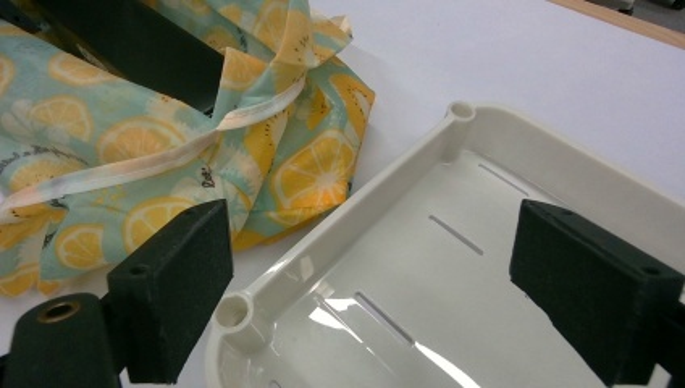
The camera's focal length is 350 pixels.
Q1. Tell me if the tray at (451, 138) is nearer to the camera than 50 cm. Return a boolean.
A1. true

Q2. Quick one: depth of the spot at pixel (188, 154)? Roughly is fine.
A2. 15 cm

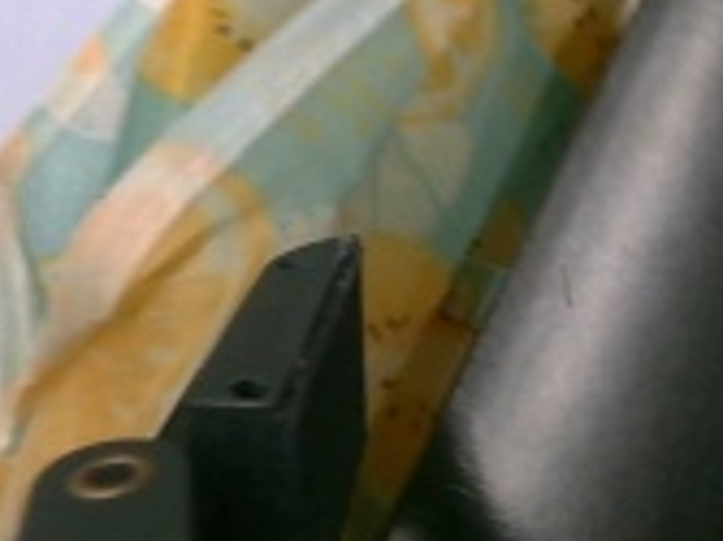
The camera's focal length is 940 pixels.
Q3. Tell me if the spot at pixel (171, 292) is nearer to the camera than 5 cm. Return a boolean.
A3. false

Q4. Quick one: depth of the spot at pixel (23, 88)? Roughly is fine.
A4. 24 cm

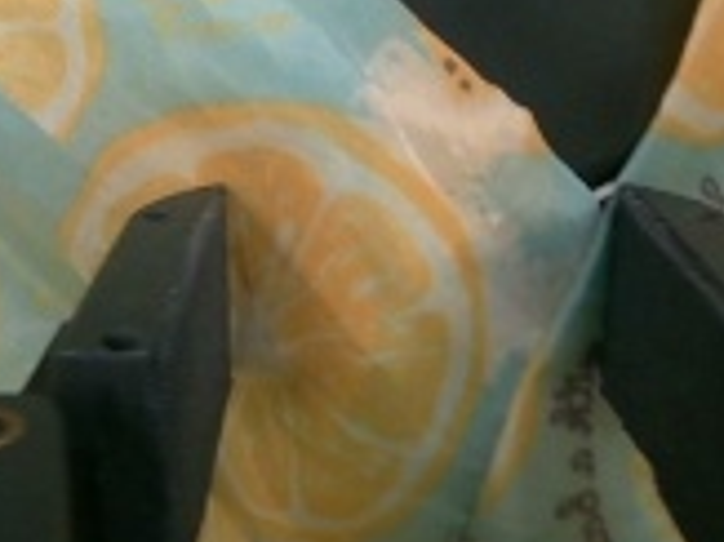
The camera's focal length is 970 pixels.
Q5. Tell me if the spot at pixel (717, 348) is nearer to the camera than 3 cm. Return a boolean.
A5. false

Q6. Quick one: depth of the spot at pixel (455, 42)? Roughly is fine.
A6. 11 cm

